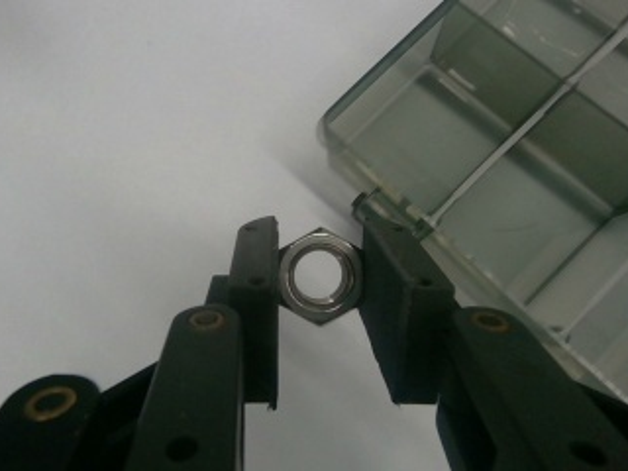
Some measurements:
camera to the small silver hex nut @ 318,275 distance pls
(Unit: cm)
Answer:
17.4 centimeters.
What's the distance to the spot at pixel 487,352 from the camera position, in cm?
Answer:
6.5 centimeters.
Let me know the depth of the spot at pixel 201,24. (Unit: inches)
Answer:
7.8 inches.
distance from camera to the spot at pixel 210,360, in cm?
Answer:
6.1 centimeters.
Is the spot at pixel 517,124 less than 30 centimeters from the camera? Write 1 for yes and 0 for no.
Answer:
1
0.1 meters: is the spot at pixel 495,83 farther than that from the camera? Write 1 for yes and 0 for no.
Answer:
1
